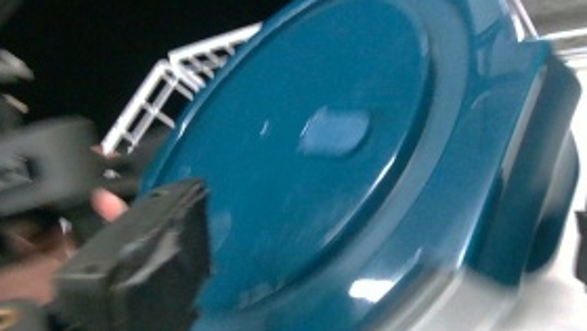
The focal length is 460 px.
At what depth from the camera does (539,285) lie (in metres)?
0.304

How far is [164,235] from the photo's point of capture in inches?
3.19

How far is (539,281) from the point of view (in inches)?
12.03

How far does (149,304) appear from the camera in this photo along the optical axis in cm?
7.3

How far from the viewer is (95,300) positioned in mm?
66

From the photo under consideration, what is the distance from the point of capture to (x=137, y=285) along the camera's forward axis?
69mm

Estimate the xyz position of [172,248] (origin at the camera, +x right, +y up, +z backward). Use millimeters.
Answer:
(-20, -14, -80)

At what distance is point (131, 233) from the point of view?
3.09 inches

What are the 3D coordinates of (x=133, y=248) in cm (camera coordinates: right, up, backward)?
(-2.4, -1.3, -7.3)

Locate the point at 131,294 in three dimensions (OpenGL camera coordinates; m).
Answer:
(-0.023, -0.018, -0.068)

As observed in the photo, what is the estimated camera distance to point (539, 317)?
0.292 metres

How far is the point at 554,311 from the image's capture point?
0.288 m
